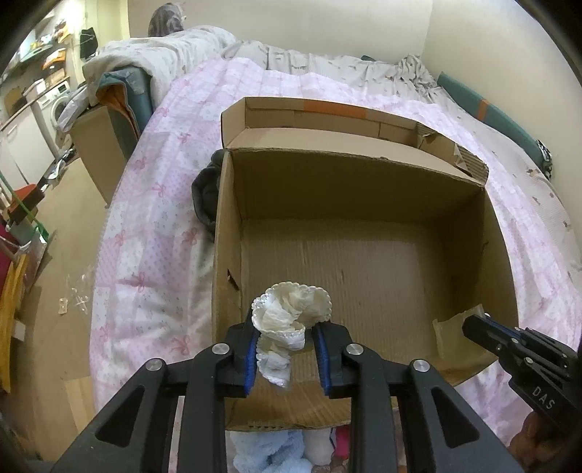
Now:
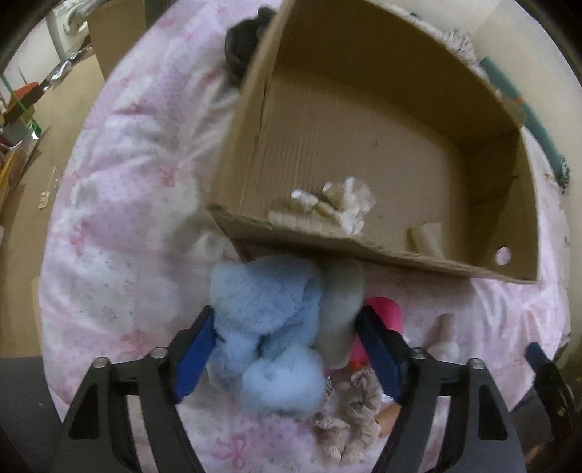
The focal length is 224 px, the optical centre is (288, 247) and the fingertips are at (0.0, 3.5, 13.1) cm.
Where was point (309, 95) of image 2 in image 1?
[276, 247]
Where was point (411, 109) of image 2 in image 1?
[373, 215]
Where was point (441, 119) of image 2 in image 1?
[403, 213]
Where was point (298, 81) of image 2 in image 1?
[264, 235]
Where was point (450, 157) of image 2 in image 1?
[421, 243]
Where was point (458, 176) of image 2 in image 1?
[433, 260]
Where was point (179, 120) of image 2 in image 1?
[177, 290]
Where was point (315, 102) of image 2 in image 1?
[282, 254]
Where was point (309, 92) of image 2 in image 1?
[276, 243]
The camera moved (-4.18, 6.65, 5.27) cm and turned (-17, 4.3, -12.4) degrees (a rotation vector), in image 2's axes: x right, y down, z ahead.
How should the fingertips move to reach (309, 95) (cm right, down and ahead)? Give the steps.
Same point in image 1: (276, 247)
Lens distortion: too large to triangulate
Depth: about 16.9 cm
Right of the camera: about 1.9 cm
Down from the camera: about -13.8 cm
Offset = (right, down, depth) - fingertips = (1.9, -13.8, 16.9) - (0.0, 3.5, 13.1) = (1.9, -17.3, 3.8) cm
Is that point where the fingertips would close? no
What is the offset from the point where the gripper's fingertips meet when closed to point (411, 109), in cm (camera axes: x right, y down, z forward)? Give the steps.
Same point in image 1: (373, 215)
Lens distortion: too large to triangulate
Depth: about 18.8 cm
Right of the camera: about 13.9 cm
Down from the camera: about -15.4 cm
Offset = (right, down, depth) - fingertips = (13.9, -15.4, 18.8) - (0.0, 3.5, 13.1) = (13.9, -18.9, 5.7) cm
Is that point where the fingertips would close? no
